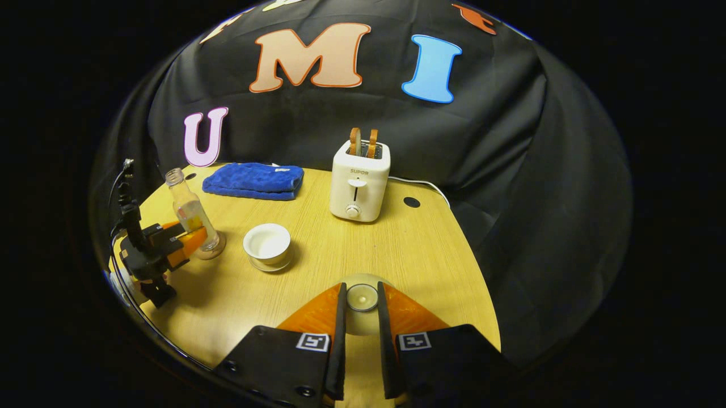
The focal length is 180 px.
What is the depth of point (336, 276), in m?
0.315
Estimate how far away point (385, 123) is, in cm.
51.3
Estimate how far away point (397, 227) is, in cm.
45.4
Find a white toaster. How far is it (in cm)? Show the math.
Position in the image: (359, 183)
Endpoints: (331, 179), (386, 183)
Apparent size = √((386 - 331)² + (183 - 179)²) = 55 px
True size ≈ 11.9 cm
Distance from the camera = focal length · true size / apparent size = 180 · 11.9 / 55 = 38.9 cm
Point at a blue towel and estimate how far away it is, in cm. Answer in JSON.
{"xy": [253, 180], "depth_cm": 48.8}
